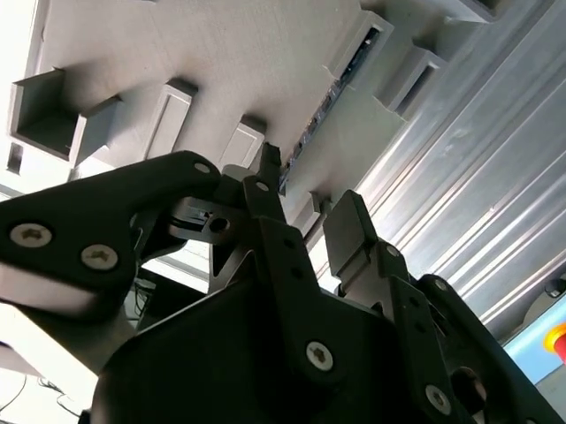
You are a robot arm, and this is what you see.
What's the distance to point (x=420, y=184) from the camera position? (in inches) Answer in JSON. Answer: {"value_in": 10}
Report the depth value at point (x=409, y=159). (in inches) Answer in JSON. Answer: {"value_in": 9}
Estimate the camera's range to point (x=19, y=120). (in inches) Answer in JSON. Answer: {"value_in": 7}
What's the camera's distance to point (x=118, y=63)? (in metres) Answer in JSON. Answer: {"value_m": 0.20}
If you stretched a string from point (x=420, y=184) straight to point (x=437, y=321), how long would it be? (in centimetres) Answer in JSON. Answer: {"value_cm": 15}
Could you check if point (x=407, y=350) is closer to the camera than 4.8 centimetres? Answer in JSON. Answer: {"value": false}
